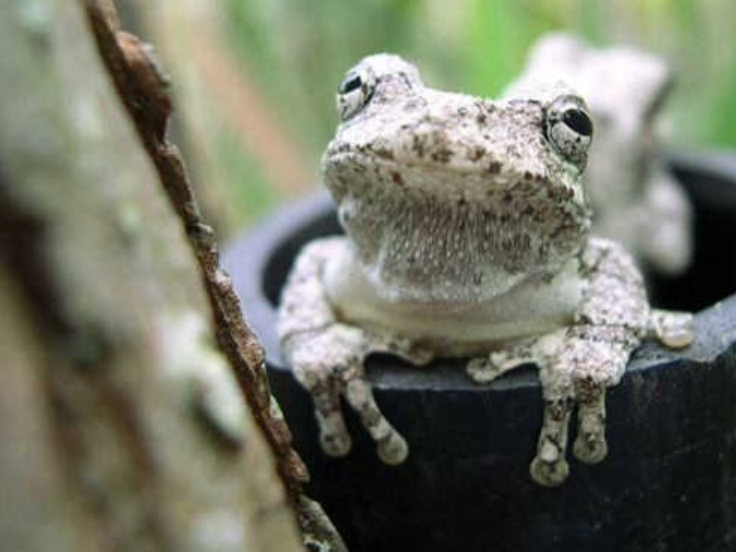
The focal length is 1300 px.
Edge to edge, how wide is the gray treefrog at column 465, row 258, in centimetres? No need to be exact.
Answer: about 3cm
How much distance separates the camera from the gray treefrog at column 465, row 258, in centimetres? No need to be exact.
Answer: about 9cm
